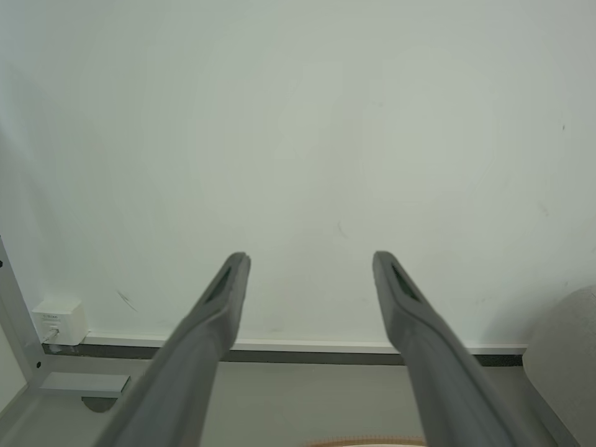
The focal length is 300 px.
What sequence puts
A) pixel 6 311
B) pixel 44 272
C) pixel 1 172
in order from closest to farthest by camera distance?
pixel 6 311 → pixel 1 172 → pixel 44 272

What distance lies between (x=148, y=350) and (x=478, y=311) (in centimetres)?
79.1

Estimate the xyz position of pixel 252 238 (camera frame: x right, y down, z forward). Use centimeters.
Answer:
(-9.3, 3.0, 62.0)

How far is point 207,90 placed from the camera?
52.4 cm

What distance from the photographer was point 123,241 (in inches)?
24.42

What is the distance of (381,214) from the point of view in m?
0.605

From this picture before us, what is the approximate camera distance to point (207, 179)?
1.894 feet

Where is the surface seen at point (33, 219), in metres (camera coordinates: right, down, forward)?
(-0.534, -0.009, 0.601)

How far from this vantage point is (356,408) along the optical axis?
0.631m

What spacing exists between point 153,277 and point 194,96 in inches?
15.03

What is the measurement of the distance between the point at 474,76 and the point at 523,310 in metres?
0.549

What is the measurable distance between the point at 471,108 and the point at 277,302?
54.1cm

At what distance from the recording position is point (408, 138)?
1.815ft

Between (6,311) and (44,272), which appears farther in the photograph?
(44,272)

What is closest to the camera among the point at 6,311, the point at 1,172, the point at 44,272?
the point at 6,311

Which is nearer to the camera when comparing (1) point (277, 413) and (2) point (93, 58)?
(2) point (93, 58)

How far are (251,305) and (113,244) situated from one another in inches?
12.45

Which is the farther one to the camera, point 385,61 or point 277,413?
point 277,413

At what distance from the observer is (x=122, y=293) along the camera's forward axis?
26.17 inches

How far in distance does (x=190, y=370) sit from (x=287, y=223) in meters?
0.546

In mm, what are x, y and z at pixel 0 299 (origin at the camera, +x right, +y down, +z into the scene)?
(-494, 126, 482)

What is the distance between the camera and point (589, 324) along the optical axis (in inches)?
19.16

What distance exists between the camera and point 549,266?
65.1cm
